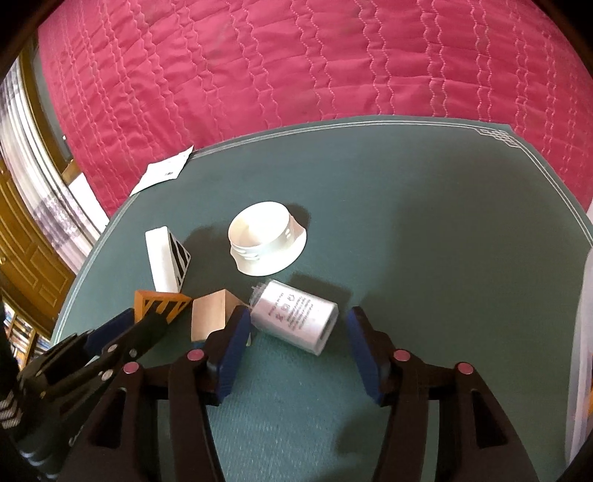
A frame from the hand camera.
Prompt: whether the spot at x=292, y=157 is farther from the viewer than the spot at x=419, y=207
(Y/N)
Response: Y.

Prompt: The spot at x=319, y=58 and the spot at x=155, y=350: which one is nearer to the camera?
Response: The spot at x=155, y=350 sits closer.

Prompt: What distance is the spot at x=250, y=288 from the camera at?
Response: The camera is 164 mm from the spot at x=250, y=288.

